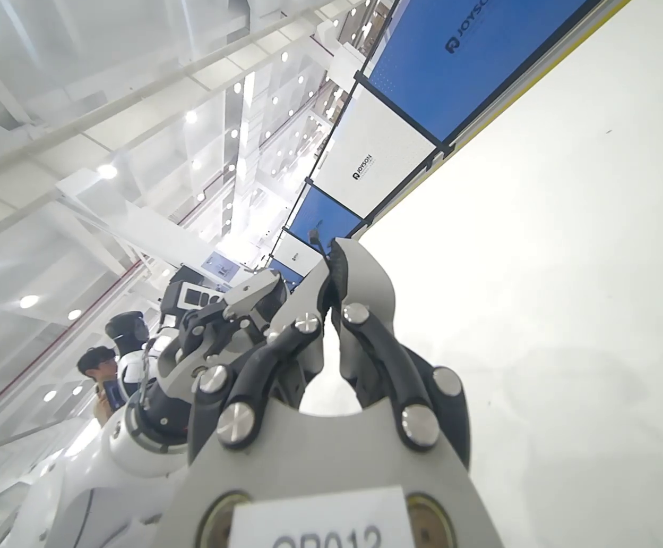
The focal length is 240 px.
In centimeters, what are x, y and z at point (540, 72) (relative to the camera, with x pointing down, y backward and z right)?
(-127.1, -132.7, 132.4)

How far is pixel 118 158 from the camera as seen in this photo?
3.386 m

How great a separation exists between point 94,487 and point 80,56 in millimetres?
4548

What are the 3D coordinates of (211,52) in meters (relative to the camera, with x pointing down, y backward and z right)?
(-3.721, -3.817, -2.007)

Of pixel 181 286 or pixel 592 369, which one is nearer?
pixel 592 369

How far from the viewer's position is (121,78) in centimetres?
311.6

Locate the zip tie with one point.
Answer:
[313,238]

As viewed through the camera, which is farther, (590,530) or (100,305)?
(100,305)

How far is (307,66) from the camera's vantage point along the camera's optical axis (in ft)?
17.293

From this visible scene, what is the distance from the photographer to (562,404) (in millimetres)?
127

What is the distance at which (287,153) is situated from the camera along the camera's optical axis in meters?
5.820

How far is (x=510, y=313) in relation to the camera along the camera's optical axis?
0.587 feet

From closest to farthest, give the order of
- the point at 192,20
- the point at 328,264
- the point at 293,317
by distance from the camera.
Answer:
the point at 293,317 < the point at 328,264 < the point at 192,20

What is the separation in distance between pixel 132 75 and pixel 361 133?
11.568 ft

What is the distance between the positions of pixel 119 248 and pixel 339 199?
3991 millimetres

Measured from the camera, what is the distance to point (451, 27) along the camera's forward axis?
136.9 cm

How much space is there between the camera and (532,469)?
0.126 meters

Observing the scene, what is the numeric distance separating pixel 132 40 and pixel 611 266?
4.945 metres
